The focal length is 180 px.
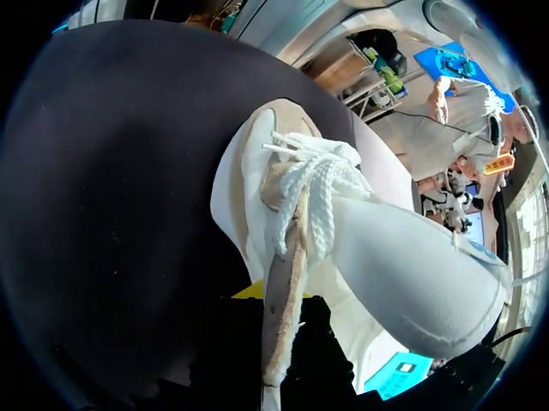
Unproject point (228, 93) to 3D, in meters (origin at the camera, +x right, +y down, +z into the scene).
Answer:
(-0.053, -0.140, 0.182)

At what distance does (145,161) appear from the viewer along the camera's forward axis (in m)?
0.124

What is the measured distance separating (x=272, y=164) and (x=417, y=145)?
914mm

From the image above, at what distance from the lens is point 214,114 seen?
16.7cm

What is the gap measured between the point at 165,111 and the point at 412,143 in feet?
3.127

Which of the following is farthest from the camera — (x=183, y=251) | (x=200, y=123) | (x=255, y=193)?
(x=200, y=123)

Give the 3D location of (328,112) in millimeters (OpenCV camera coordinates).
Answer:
(102, -179, 289)

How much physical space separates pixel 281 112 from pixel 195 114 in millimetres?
94

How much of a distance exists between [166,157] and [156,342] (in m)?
0.162

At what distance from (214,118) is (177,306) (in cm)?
18.2

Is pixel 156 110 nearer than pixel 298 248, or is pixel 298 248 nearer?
pixel 298 248

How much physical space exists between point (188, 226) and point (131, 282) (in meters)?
0.069

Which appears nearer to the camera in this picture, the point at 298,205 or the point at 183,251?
the point at 298,205

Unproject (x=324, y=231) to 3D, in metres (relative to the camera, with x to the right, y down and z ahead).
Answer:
(0.023, 0.010, 0.077)

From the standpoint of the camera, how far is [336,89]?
159.5 cm

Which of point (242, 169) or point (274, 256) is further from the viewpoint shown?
point (242, 169)

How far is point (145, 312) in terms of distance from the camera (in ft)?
0.331

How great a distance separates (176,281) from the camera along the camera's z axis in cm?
12.2

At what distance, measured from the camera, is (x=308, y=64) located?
5.289 feet

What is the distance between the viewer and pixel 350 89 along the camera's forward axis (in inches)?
59.80

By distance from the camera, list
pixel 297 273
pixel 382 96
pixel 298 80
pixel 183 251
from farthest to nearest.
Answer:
pixel 382 96 → pixel 298 80 → pixel 183 251 → pixel 297 273

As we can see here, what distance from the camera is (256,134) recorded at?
11.9 cm

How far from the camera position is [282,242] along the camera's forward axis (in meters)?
0.077
